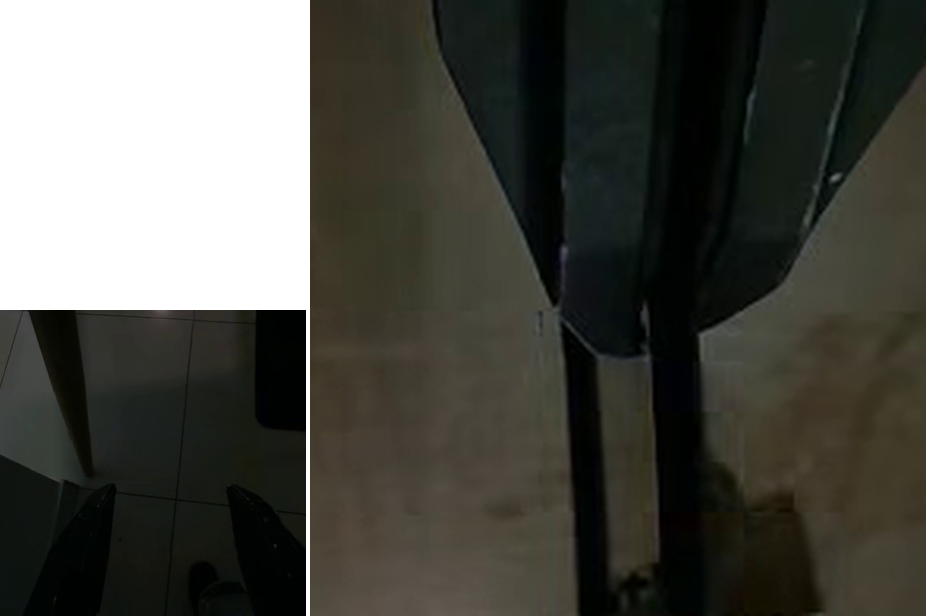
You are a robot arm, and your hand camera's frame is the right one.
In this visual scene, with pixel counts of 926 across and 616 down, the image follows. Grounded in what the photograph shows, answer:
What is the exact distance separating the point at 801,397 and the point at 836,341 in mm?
16

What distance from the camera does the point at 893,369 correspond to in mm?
251

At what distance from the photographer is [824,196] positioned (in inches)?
3.40

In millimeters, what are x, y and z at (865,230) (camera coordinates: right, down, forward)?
(43, -13, 226)

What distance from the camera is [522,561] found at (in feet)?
0.94

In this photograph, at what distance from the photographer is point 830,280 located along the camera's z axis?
0.23 m

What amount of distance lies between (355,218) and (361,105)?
2.3 centimetres

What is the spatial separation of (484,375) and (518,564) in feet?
0.21

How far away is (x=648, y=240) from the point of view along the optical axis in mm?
89

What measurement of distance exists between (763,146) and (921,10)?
0.040 ft

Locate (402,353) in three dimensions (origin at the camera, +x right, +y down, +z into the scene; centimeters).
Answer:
(-4.1, 0.9, 24.0)

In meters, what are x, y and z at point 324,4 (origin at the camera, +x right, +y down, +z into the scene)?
(-0.044, -0.045, 0.192)

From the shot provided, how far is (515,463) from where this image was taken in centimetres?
26.3

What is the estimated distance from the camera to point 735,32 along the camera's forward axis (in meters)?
0.08

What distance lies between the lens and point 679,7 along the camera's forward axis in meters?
0.08

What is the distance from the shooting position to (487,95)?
81mm
